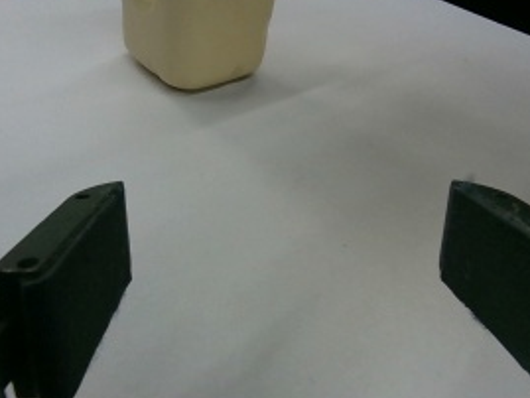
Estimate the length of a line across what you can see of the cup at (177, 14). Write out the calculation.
Physical span ~ 9.8 cm
Edge pixels: (123, 14), (270, 14)
Span in the image = 270 - 123 = 147 px
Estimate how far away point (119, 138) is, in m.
0.243
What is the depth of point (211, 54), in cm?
27.1
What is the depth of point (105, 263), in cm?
8.5
